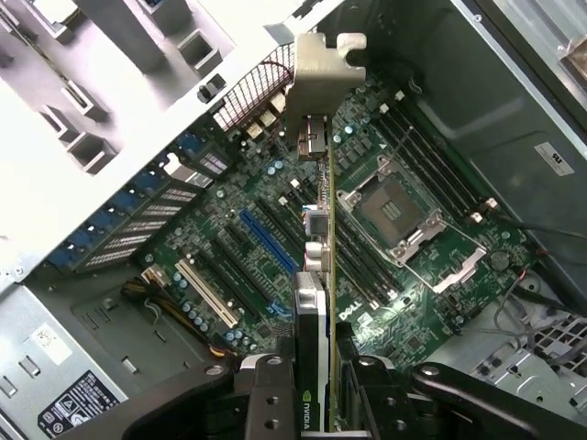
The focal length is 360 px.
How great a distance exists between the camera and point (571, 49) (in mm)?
401

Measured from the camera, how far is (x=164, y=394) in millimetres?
87

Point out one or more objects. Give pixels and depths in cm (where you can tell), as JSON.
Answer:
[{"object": "silver processor socket", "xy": [394, 210], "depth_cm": 37.6}, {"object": "green motherboard", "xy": [431, 275], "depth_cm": 37.7}, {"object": "gpu", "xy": [326, 275]}]

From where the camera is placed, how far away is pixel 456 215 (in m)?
0.374

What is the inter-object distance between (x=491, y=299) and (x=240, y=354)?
27.0cm

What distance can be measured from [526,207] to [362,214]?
0.513 feet

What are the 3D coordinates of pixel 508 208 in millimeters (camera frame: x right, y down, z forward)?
(224, -17, 371)

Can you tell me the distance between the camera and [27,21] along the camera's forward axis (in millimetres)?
384

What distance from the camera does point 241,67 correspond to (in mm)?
224

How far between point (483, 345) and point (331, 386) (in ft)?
1.109

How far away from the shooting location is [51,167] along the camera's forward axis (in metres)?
0.393

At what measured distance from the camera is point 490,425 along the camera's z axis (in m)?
0.084

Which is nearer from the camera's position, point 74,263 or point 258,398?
point 258,398

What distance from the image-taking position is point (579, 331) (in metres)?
0.354

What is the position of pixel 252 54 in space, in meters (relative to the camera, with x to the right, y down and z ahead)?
(-0.025, -0.106, 0.224)

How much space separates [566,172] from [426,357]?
222 millimetres

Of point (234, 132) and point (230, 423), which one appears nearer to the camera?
point (230, 423)

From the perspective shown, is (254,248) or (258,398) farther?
(254,248)
